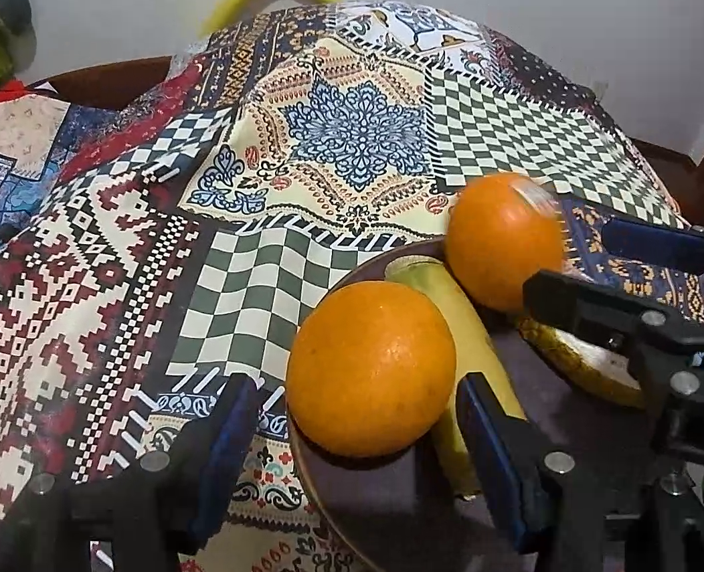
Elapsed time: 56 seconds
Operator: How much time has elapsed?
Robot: 56 seconds
Operator: Which one is closer up, the orange located at 370,368 or pixel 346,247?
Robot: the orange located at 370,368
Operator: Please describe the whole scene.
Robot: Two oranges and some bananas are on a dark round plate, which rests on a patterned patchwork cloth. Black gripper jaws reach in from the bottom and right edges. A pale wall shows in the background.
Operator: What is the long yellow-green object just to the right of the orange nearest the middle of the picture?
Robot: A banana
Operator: If I'm looking through this camera, how far away is the patchwork cloth located at 104,273?
Robot: around 174 mm
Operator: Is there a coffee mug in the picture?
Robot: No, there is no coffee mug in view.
